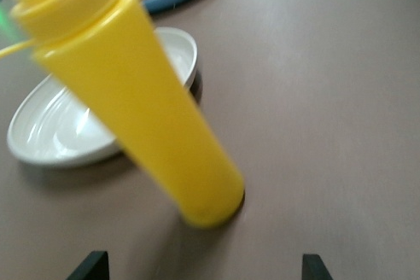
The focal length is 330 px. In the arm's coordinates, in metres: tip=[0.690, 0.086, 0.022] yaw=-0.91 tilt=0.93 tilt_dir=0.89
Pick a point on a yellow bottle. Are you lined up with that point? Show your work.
Yellow bottle: pixel (138, 104)
Going straight down, the gripper lands at: (223, 279)
Gap right in the picture ≈ -0.007 m
Gap up in the picture ≈ 0.040 m
Picture right, in the arm's axes = (cos(yaw), sin(yaw)) = (cos(-0.91), sin(-0.91)) = (0.614, -0.790)
Picture up, in the arm's axes = (-sin(yaw), cos(yaw)) = (0.790, 0.614)
Move = gap right × picture right + gap up × picture up = -0.007 × (0.614, -0.790) + 0.040 × (0.790, 0.614) = (0.027, 0.030) m
New position = tip + move = (0.690, 0.086) + (0.027, 0.030) = (0.717, 0.116) m
Distance to move = √(0.027² + 0.030²) = 0.040 m
Lined up (within 0.02 m)? 0.040 ≥ 0.02, so no
